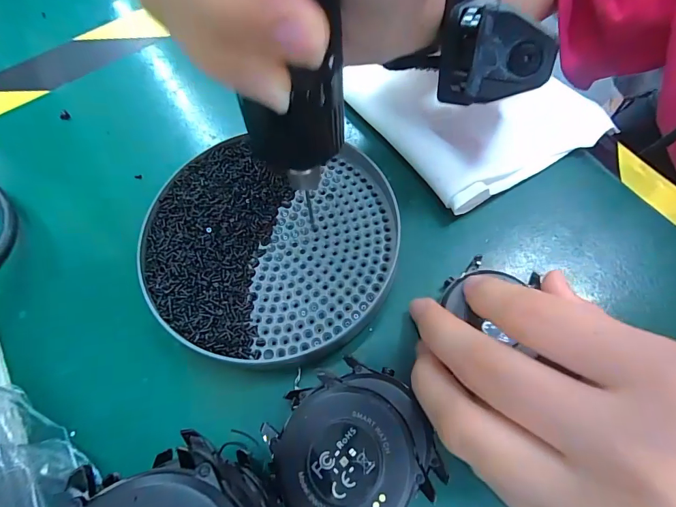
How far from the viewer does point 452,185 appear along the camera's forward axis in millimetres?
176

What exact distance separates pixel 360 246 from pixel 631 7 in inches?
8.47

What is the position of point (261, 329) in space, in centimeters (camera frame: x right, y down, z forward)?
(-3.2, 3.2, 16.5)

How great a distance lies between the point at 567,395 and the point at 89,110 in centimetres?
27.7

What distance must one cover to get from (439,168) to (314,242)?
6.9cm

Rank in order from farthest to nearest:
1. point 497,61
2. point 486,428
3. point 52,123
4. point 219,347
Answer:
point 52,123 → point 219,347 → point 497,61 → point 486,428

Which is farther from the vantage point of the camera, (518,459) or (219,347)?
(219,347)

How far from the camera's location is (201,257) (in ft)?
0.561

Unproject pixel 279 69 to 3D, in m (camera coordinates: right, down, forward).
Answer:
(-0.014, -0.045, 0.095)

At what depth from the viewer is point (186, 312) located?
161mm

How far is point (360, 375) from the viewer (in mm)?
143

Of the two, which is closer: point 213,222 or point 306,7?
point 306,7

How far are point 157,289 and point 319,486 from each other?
101 millimetres

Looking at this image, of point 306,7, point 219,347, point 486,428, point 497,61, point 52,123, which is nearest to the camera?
point 306,7

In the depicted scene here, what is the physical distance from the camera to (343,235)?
0.592 feet

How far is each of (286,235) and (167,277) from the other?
0.054 m

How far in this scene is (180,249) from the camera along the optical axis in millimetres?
173

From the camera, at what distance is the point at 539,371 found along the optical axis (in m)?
0.108

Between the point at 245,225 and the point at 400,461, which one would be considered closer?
the point at 400,461

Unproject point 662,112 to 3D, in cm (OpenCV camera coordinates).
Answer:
(20.4, -8.8, 23.2)

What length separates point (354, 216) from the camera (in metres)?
0.184

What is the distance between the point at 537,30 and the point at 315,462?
160 mm

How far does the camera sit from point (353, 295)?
0.552 feet
